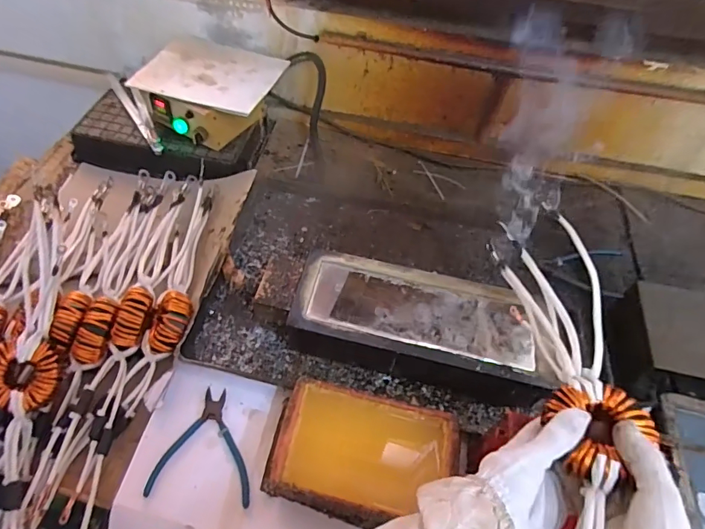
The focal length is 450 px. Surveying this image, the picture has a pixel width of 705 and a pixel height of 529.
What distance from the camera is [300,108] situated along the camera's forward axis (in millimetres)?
1000

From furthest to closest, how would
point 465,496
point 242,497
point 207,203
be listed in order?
point 207,203 → point 242,497 → point 465,496

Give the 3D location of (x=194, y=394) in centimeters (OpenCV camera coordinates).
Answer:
(-21.5, 17.5, 59.3)

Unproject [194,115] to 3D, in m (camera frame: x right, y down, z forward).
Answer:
(-0.291, -0.274, 0.803)

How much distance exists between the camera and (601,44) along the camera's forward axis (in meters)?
0.654

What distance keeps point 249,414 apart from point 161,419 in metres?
0.114

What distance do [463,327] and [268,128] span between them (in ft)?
2.018

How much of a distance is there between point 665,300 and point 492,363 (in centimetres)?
31.7

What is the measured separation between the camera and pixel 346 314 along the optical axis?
611 millimetres

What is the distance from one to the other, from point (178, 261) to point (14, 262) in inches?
9.40

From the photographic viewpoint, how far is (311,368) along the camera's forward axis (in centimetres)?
63.8

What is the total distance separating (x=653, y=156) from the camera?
3.109 ft

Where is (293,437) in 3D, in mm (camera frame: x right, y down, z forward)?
(-70, 201, 524)

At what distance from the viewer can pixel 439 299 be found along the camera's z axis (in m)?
0.638

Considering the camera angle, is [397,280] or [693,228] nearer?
[397,280]

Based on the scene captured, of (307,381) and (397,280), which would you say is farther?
(397,280)

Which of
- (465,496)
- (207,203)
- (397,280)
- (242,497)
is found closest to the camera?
(465,496)

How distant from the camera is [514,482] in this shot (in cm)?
40.5

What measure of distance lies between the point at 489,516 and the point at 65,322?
55.5cm

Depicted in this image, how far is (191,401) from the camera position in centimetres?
58.9

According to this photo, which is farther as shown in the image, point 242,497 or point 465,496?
point 242,497

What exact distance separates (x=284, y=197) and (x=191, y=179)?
0.567 feet

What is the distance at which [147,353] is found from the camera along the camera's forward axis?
60.3 centimetres
